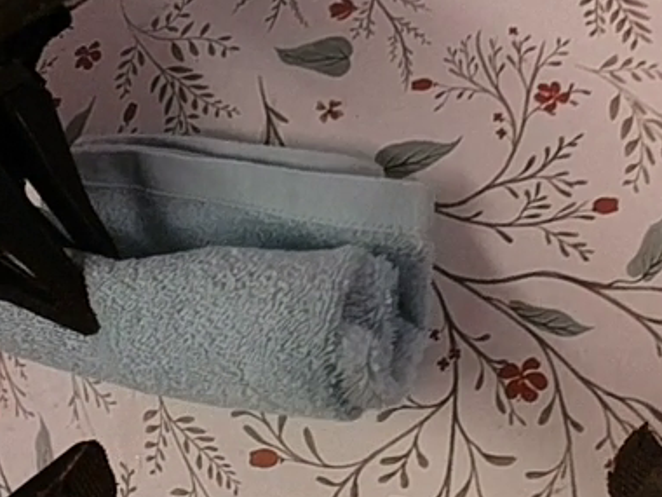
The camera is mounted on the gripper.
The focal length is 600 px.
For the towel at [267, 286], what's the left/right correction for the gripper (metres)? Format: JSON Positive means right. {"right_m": -0.026}
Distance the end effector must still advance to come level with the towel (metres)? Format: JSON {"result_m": 0.071}
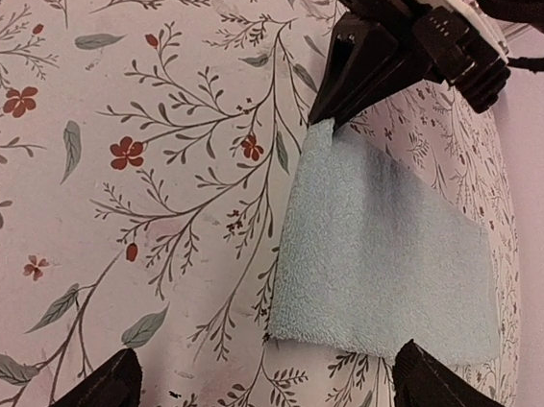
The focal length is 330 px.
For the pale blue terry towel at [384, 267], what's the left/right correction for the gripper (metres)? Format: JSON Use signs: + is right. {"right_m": 0.085}
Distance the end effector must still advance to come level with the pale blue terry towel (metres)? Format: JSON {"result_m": 0.115}
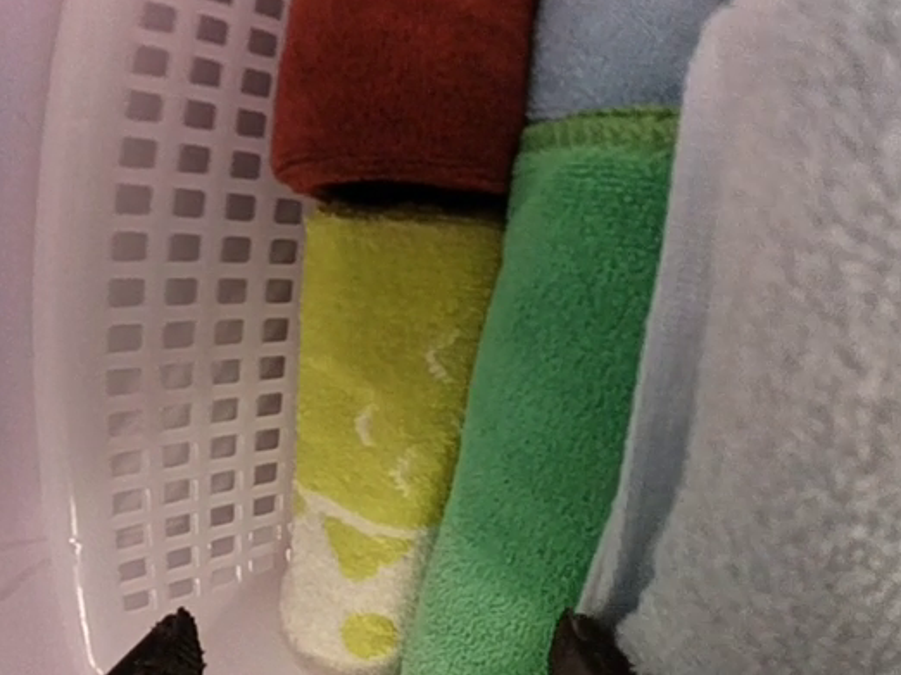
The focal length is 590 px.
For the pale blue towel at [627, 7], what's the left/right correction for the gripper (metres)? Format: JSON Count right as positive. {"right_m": 0.045}
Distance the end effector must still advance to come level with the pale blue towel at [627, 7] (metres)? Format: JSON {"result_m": 0.044}
